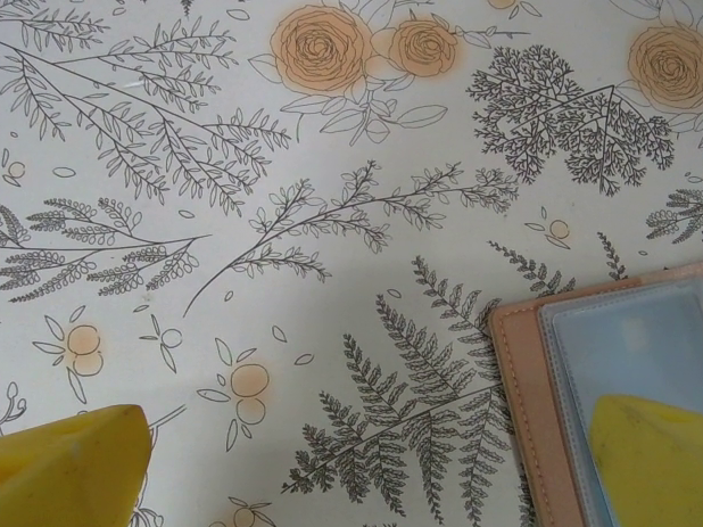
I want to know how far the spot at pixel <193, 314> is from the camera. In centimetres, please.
about 15.5 cm
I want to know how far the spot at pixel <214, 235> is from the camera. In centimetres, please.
about 16.0 cm
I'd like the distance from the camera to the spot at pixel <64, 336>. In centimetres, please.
about 15.1 cm
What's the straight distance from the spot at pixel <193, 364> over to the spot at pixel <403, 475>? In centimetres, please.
about 8.0 cm
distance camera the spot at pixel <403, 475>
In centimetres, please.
about 14.8 cm
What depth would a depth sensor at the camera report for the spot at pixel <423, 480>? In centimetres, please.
about 14.8 cm
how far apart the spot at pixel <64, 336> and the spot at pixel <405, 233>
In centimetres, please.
about 12.4 cm
